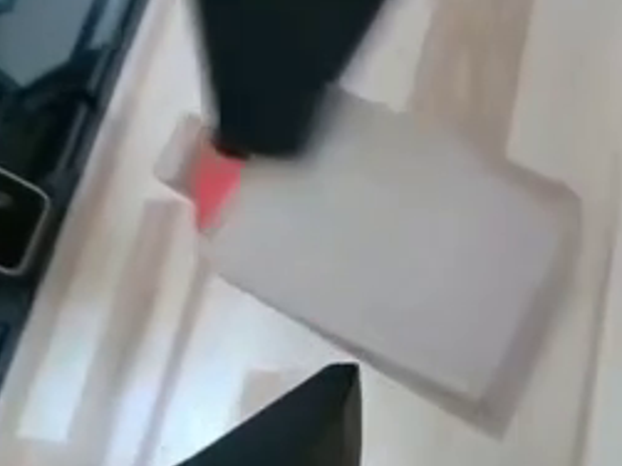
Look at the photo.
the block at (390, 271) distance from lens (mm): 96
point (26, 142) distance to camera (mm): 416
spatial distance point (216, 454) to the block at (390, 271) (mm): 30
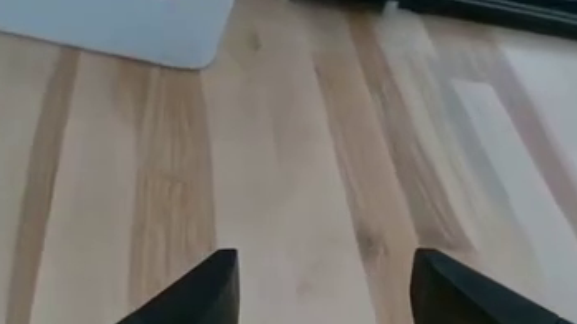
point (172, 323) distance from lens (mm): 72
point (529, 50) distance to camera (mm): 567
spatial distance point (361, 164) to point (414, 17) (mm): 234
